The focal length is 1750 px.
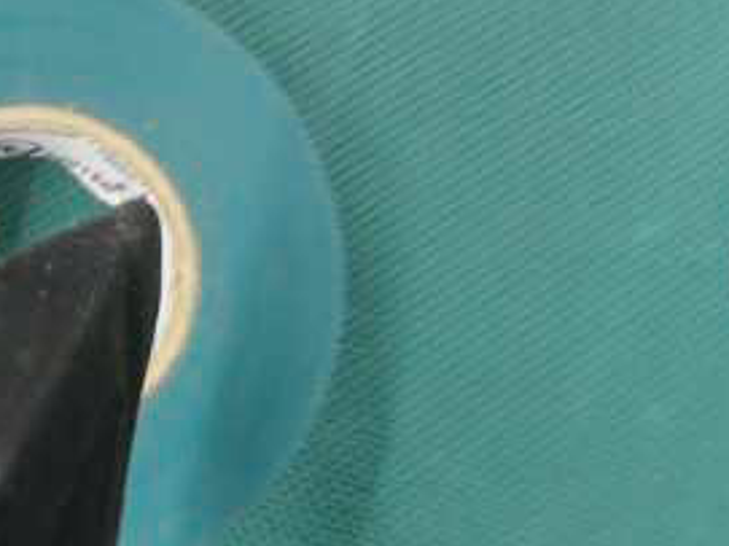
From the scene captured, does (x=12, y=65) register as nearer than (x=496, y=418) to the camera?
Yes

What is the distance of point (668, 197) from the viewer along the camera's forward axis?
0.232 m

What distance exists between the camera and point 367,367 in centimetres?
21.8

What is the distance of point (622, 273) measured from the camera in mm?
229

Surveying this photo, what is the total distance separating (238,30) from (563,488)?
0.230ft

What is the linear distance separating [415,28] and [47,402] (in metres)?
0.134

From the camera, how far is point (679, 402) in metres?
0.229

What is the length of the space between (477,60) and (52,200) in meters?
0.058

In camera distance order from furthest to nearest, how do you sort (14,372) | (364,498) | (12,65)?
(364,498) → (12,65) → (14,372)

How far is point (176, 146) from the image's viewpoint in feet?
0.645

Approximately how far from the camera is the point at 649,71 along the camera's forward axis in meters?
0.233

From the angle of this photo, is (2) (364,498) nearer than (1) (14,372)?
No

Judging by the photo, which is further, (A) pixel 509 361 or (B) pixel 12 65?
(A) pixel 509 361

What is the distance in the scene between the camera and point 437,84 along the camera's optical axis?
0.737 ft

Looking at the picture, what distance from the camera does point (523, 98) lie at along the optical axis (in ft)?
0.747

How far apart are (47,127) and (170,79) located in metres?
0.015

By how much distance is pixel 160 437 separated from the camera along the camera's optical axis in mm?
193

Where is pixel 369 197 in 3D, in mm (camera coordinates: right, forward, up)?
(1, 221, 9)

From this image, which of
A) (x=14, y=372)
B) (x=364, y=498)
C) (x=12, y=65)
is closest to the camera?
(x=14, y=372)

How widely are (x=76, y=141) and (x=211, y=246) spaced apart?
0.020 m

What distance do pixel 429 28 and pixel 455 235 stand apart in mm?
27

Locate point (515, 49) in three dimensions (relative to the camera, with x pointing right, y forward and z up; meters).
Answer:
(0.019, 0.228, 0.029)

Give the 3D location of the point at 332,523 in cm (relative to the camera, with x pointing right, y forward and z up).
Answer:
(-0.4, 21.5, -3.0)
